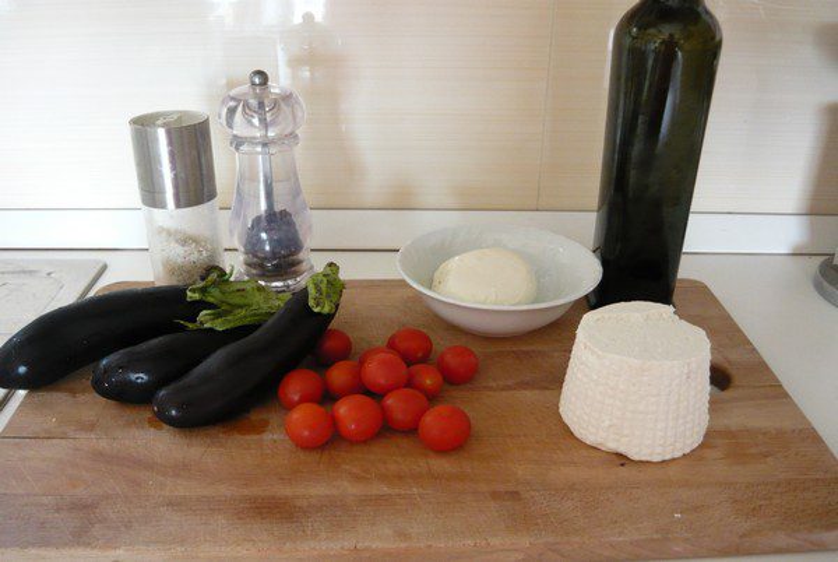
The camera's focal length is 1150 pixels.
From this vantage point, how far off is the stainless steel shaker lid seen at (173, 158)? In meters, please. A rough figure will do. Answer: About 0.78 m.
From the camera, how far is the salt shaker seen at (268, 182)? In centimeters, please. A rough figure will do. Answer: Around 83 cm.
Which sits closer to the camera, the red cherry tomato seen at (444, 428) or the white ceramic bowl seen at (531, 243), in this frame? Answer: The red cherry tomato is closer to the camera.
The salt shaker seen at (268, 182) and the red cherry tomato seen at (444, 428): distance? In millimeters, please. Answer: Roughly 252 mm.
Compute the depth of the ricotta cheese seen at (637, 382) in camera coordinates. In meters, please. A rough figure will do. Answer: 0.67 m from the camera.
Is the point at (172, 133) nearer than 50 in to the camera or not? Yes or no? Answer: Yes.
